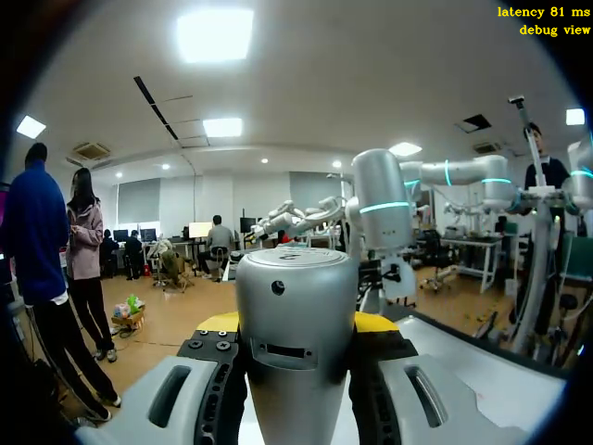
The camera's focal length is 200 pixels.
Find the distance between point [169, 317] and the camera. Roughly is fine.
roughly 6 feet
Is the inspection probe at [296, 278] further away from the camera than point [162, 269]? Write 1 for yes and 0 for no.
0
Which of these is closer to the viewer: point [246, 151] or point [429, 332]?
point [429, 332]
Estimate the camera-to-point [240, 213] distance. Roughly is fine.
roughly 15 feet
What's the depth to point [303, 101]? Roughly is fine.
roughly 7 feet
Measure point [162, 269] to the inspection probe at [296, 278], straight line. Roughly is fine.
roughly 13 feet
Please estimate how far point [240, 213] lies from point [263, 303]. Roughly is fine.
roughly 15 feet
